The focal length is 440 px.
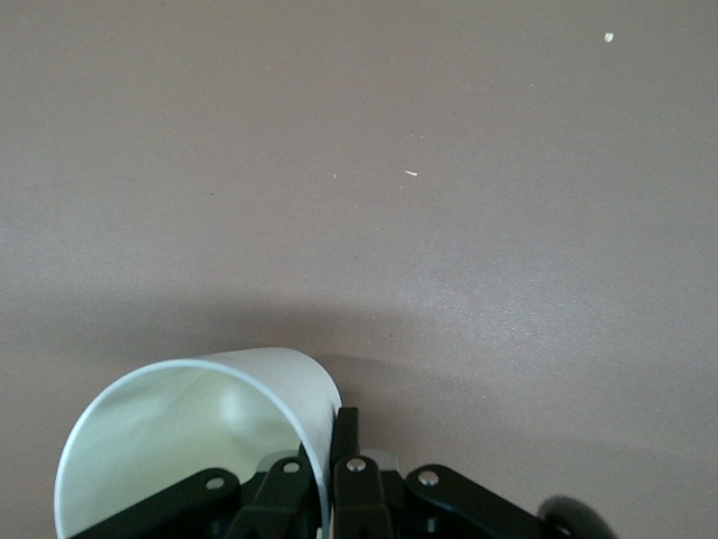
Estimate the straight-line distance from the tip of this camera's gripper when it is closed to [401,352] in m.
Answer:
0.06

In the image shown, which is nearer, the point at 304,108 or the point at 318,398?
the point at 318,398

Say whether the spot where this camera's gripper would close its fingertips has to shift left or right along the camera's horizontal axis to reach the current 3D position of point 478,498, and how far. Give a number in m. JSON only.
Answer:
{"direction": "right", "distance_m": 0.038}

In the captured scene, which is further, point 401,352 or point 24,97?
point 24,97

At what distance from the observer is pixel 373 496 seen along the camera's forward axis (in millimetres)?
101

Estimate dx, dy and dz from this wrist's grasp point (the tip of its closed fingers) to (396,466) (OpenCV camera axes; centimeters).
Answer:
(2.7, 2.9, 3.2)

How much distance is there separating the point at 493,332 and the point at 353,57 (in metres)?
0.16

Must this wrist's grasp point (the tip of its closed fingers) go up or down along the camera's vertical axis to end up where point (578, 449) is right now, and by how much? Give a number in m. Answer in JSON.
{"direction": "down", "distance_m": 0.024}

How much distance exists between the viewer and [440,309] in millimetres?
213

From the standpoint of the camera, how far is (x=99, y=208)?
22.8 cm

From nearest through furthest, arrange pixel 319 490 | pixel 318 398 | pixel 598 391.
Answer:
1. pixel 319 490
2. pixel 318 398
3. pixel 598 391

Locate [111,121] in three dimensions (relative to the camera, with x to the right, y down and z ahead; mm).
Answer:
(-136, -81, 233)

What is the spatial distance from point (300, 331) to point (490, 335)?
3.67 inches

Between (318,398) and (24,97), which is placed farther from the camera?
(24,97)

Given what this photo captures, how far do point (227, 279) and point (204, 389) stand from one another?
0.184 feet

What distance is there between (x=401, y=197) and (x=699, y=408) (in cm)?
17.3

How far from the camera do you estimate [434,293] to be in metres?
0.21

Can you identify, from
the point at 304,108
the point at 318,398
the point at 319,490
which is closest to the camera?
the point at 319,490

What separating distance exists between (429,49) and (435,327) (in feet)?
0.48

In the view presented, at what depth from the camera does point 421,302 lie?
0.21 metres

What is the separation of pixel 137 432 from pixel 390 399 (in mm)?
109

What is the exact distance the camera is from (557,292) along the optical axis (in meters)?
0.21

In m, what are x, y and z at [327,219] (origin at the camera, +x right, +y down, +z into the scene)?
(-0.018, -0.026, 0.221)

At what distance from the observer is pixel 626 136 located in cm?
21.8

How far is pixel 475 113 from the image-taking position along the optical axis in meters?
0.22

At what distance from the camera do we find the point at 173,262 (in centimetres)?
22.3

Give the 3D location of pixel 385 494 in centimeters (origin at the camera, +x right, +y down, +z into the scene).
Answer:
(0.6, 5.7, 10.9)
